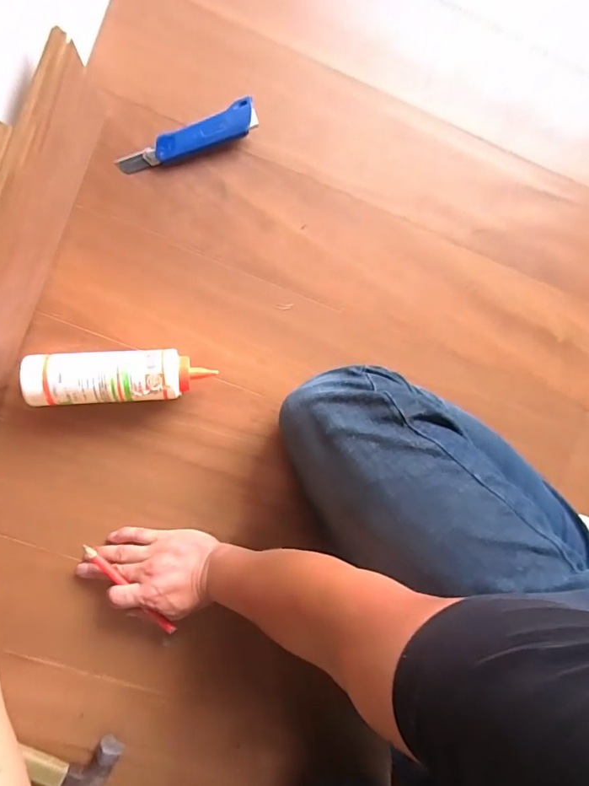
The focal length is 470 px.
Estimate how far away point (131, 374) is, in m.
0.527
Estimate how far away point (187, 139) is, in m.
0.557
